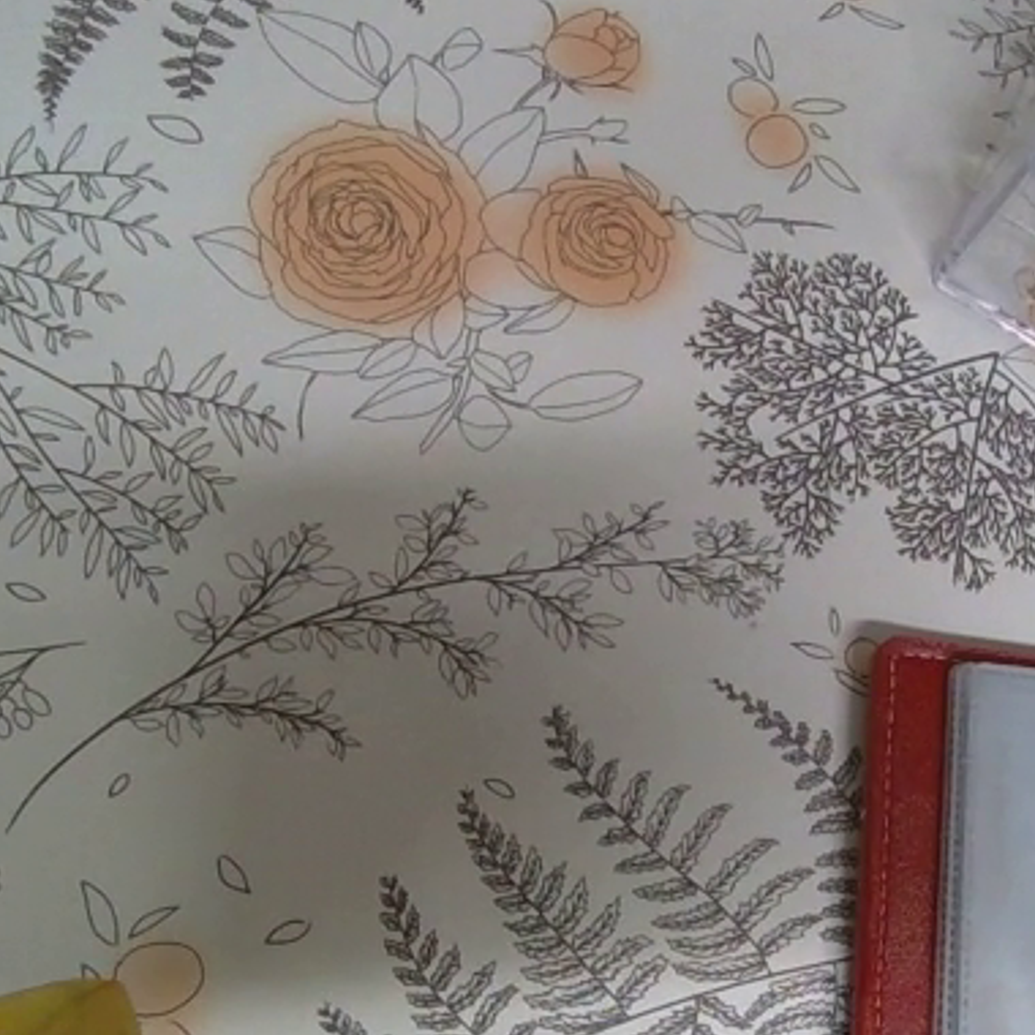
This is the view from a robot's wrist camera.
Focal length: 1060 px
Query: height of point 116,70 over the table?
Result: 0.000 metres.
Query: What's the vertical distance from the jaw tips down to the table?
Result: 0.080 metres.
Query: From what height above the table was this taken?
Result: 0.176 metres.
